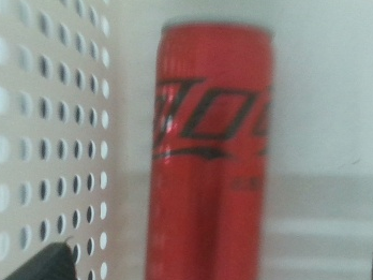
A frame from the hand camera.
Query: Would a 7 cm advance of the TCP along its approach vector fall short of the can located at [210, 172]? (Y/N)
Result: Y
